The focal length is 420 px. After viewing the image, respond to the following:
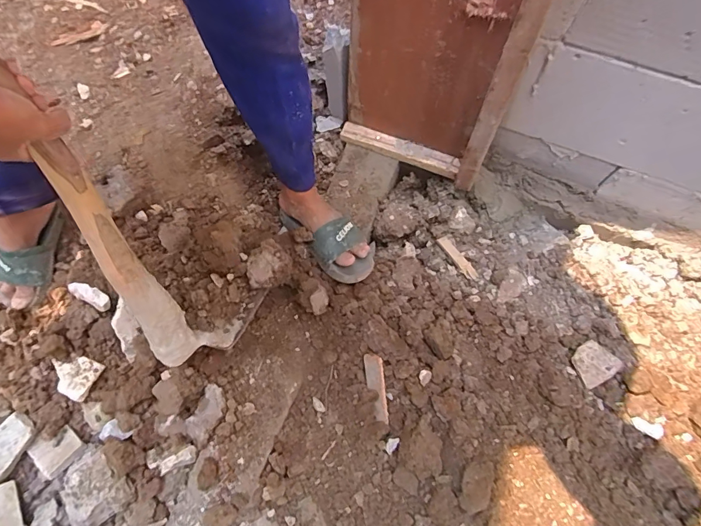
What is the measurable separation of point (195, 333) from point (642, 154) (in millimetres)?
858

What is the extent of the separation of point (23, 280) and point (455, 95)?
2.921 feet

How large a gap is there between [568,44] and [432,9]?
221mm

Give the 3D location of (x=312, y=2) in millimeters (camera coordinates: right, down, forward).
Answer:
(-88, -604, 976)

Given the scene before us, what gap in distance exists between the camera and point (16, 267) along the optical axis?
779 millimetres

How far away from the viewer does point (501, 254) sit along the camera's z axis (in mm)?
940

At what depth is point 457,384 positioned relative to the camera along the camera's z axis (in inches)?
31.20

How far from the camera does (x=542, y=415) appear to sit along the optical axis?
775 millimetres

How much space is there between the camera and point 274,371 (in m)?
0.816

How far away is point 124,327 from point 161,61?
1.946 ft

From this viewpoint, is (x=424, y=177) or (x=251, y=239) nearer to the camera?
(x=251, y=239)

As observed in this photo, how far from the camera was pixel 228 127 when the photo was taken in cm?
91.8

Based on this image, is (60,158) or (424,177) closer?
(60,158)

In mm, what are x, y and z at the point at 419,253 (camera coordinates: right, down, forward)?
(160, -22, 975)

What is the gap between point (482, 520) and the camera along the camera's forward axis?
714 mm

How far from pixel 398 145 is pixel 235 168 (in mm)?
375

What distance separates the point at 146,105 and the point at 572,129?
0.870 metres

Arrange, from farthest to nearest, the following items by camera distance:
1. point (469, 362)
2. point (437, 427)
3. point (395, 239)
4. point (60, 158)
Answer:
point (395, 239)
point (469, 362)
point (437, 427)
point (60, 158)

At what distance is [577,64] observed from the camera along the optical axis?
68.3 centimetres

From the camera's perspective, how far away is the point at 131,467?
736mm

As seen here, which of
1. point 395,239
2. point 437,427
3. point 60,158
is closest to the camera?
point 60,158

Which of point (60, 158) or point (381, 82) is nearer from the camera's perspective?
point (60, 158)

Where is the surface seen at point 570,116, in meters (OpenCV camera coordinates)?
(0.408, -0.271, 0.783)
